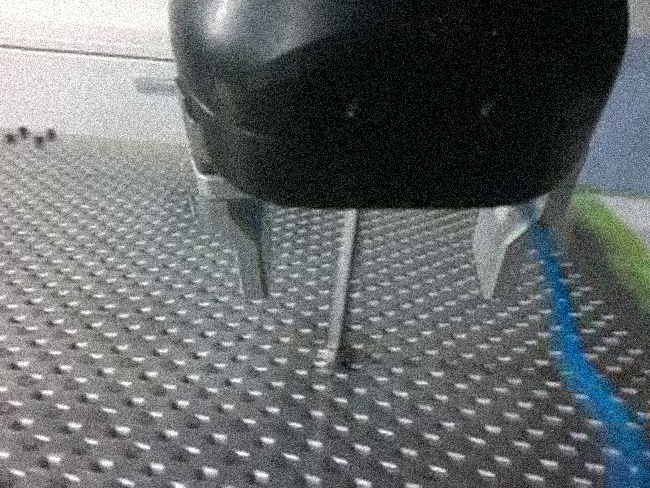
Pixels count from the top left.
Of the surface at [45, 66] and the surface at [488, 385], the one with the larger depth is the surface at [45, 66].
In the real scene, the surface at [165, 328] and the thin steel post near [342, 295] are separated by 10.1 cm, point to point.
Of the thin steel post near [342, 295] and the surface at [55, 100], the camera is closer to the thin steel post near [342, 295].
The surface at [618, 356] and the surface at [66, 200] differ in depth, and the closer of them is the surface at [618, 356].
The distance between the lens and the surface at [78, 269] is 38.8 cm.
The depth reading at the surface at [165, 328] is 33.2 cm.
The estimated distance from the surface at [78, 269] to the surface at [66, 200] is 13.1 cm.
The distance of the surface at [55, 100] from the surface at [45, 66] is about 5.9 cm.
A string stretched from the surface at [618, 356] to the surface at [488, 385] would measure 9.2 cm.
